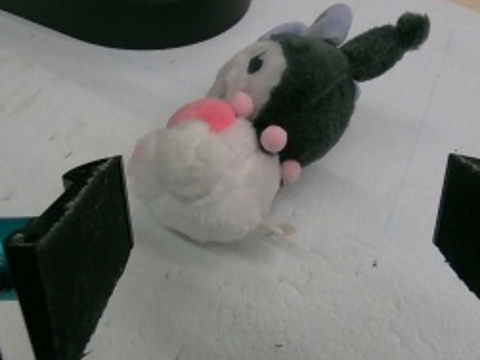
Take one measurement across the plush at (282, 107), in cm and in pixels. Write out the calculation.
Physical span ≈ 11.8 cm
Opposite edges: (158, 220), (370, 29)
Span in pixels = sqrt((370 - 158)^2 + (220 - 29)^2) = 285 px
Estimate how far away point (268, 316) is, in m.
0.159
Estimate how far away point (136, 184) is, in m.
0.163
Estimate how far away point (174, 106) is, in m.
0.224
